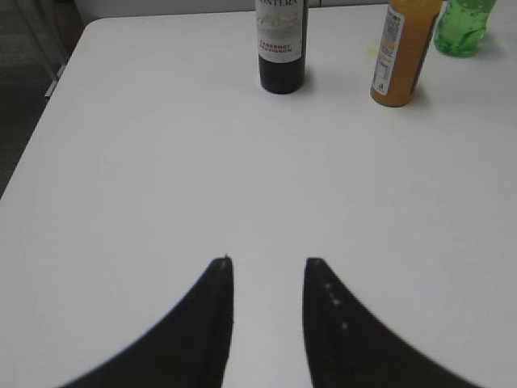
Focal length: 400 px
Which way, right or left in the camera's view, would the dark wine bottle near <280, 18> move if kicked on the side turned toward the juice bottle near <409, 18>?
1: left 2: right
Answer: 1
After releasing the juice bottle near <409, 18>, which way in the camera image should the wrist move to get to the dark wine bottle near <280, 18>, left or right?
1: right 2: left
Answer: 2
